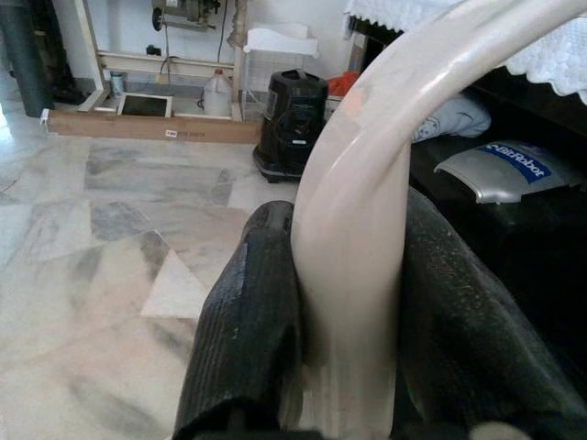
Input: Compute the depth of point (223, 209) in camera coordinates. Measure in cm.
Output: 130 centimetres.
Input: Range to point (371, 380)? Measure in cm.
Output: 7 centimetres.
Input: Estimate the camera's range to point (510, 137). Measure in cm.
Output: 92 centimetres.
